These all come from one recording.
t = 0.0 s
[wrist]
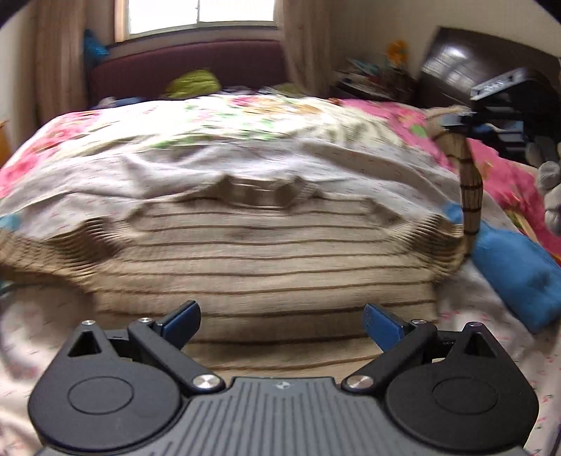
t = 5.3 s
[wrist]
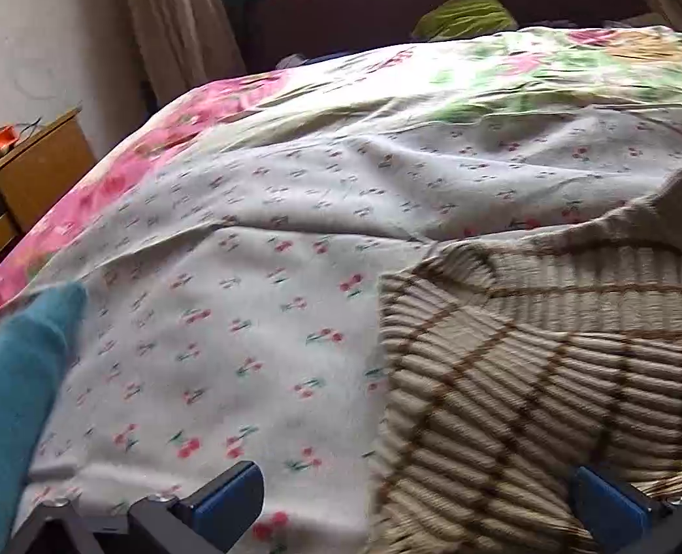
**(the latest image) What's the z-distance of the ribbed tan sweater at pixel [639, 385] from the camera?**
Roughly 13.3cm from the viewpoint.

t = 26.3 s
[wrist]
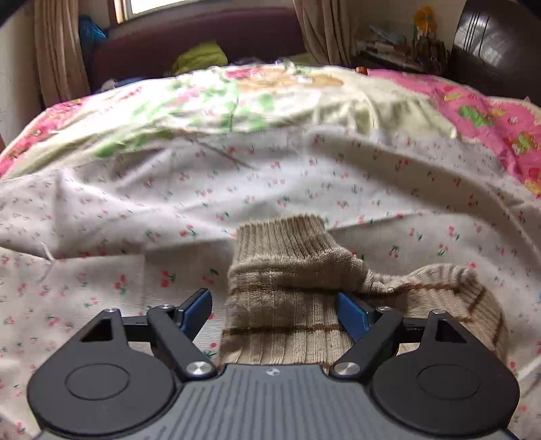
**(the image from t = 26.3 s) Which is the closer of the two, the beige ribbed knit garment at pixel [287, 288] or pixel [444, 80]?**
Pretty sure it's the beige ribbed knit garment at pixel [287, 288].

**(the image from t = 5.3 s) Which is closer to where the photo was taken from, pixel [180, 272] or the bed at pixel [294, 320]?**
The bed at pixel [294, 320], by the look of it.

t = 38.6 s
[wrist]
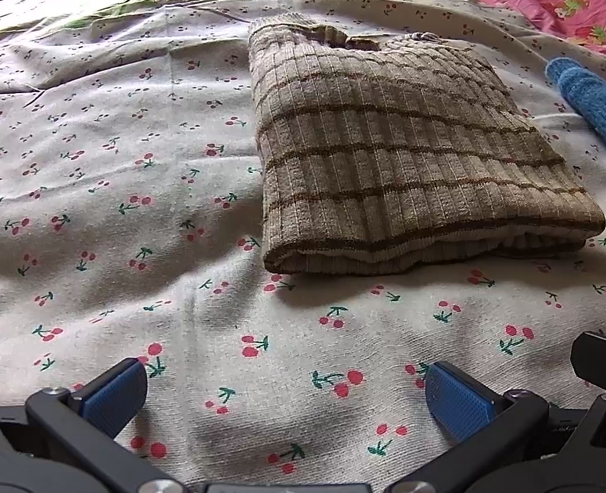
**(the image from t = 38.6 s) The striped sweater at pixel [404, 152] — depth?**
Depth: 21.5cm.

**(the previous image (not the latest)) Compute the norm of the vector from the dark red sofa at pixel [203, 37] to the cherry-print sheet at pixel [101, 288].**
My estimate is 181.0cm.

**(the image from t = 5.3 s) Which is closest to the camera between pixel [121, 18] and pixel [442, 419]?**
That would be pixel [442, 419].

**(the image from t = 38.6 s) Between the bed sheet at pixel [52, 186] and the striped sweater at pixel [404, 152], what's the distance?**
I'd say 21.4cm.

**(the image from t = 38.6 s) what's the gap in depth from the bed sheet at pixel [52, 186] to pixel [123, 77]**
10.9cm.

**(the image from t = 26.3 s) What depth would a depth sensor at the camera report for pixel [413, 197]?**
Pixel [413, 197] sits about 24.7cm away.

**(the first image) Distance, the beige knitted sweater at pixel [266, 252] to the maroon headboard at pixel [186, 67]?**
My estimate is 194.7cm.

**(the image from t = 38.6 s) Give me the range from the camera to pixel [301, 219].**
19.3cm from the camera.

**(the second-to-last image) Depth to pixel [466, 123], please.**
I'd estimate 40.4cm.

